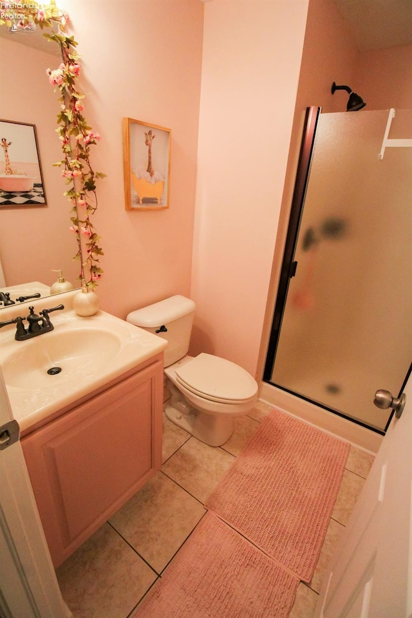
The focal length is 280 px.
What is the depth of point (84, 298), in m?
1.255
